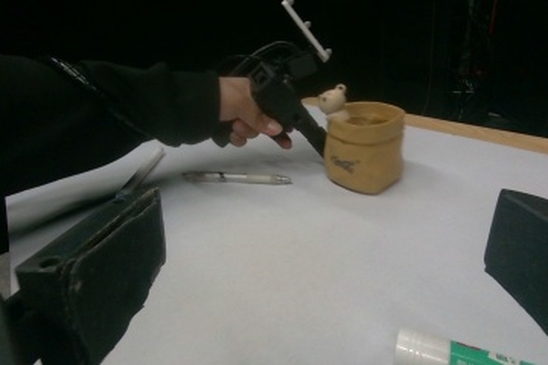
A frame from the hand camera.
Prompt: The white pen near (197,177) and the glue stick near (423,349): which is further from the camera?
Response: the white pen

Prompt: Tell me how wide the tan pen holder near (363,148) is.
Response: 75 mm

